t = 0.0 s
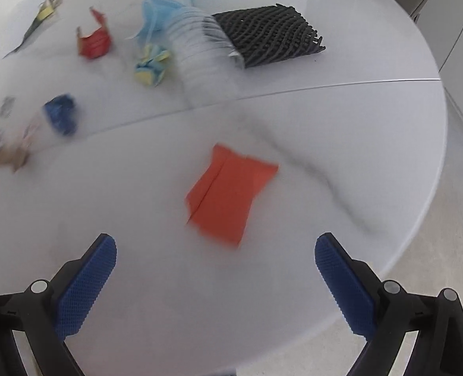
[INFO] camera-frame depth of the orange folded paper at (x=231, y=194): 17.1 cm.
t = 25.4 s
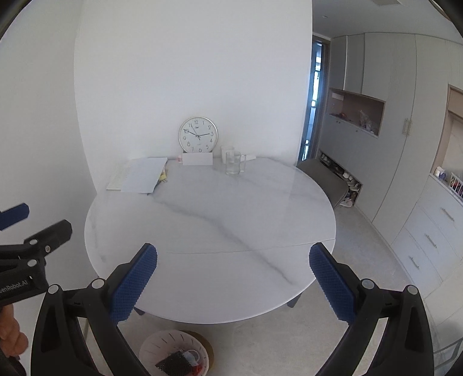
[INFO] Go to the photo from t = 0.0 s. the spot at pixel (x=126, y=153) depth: 21.4 cm.
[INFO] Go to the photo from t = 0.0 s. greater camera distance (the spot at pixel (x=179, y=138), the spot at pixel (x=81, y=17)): The spot at pixel (x=81, y=17).
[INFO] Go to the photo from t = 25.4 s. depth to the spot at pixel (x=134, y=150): 115.7 cm.
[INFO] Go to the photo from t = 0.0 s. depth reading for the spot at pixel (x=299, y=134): 21.3 cm.
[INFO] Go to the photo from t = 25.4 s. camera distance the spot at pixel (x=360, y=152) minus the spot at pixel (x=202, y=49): 103.9 cm.
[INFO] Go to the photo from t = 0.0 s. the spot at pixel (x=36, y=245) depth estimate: 18.3 cm.
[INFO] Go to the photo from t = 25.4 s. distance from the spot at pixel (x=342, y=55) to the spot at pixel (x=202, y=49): 232.1 cm.
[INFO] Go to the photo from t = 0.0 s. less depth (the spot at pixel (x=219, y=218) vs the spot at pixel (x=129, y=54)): The spot at pixel (x=219, y=218).
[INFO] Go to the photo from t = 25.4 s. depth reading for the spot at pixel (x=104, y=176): 122.0 cm.
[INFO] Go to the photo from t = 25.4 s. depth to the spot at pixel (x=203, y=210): 79.3 cm.
